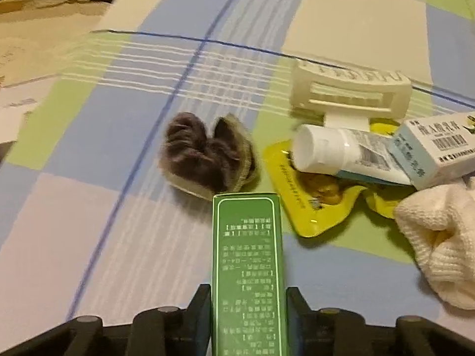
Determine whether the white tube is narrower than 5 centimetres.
yes
